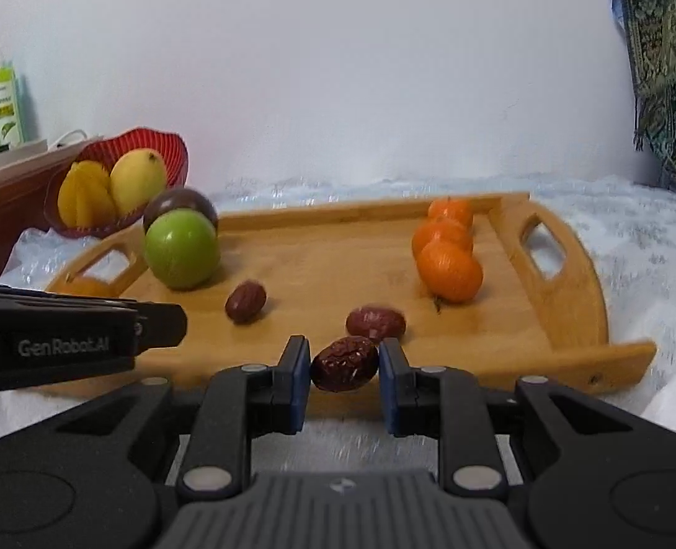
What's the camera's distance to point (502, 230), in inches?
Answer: ~14 in
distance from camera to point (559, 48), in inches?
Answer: ~24 in
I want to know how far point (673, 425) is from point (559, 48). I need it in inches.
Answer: ~26 in
